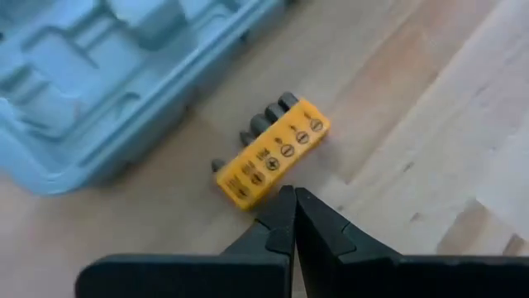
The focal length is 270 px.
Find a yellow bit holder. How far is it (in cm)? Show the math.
Location: (263, 192)
Edge pixels: (227, 196), (322, 114)
Size in the image = √((322 − 227)² + (196 − 114)²) = 125 px
True size ≈ 5.0 cm
Distance from the camera = focal length × true size / size in the image = 270 × 5.0 / 125 = 10.8 cm
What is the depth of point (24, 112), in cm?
10.8
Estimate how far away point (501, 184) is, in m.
0.120
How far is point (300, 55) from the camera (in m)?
0.125
